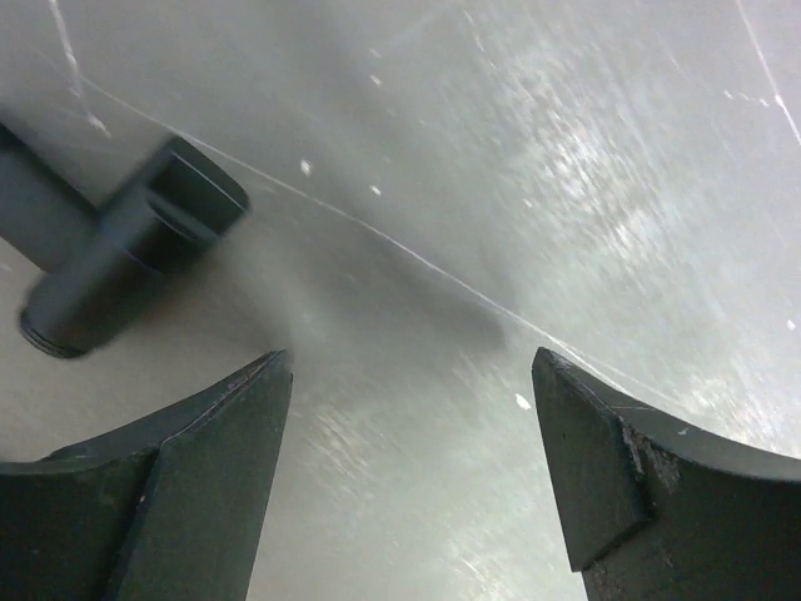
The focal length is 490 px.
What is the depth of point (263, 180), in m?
0.134
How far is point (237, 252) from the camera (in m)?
0.140
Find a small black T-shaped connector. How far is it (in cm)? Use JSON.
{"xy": [125, 244], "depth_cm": 11.3}
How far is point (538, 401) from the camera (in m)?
0.142
